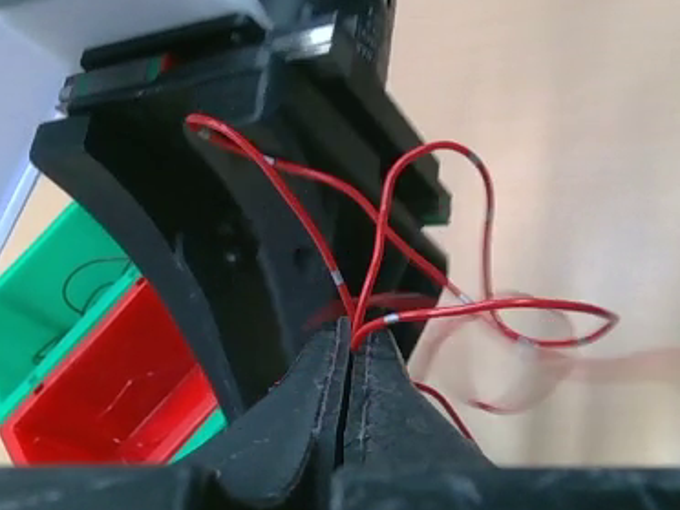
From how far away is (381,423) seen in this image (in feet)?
0.298

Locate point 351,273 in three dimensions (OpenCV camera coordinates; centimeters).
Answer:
(0.3, 0.5, 17.7)

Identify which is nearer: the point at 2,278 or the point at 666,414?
the point at 666,414

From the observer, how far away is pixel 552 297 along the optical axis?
0.391m

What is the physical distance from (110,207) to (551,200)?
30.8 cm

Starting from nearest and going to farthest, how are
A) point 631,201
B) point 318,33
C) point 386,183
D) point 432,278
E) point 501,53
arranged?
point 318,33, point 386,183, point 432,278, point 631,201, point 501,53

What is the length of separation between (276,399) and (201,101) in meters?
0.080

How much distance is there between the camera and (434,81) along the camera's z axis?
0.527m

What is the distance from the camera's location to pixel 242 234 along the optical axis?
0.191m

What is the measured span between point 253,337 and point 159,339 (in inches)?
10.95

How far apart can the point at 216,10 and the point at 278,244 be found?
0.056 meters

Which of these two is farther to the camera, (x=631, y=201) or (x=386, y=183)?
(x=631, y=201)

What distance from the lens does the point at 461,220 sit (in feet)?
1.473

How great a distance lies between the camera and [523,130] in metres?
0.462

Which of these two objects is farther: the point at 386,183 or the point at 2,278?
the point at 2,278

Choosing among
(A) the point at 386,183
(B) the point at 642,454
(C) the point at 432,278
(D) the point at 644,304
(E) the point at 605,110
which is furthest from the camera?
(E) the point at 605,110

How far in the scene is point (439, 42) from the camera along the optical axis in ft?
1.793

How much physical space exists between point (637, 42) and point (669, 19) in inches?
1.01

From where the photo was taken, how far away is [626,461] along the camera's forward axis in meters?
0.328

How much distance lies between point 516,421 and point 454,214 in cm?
14.3

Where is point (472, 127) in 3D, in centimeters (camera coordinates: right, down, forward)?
(9.1, -8.7, 48.5)

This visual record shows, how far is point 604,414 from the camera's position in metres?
0.345

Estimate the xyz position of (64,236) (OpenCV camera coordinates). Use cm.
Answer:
(-19.7, -1.3, 52.5)
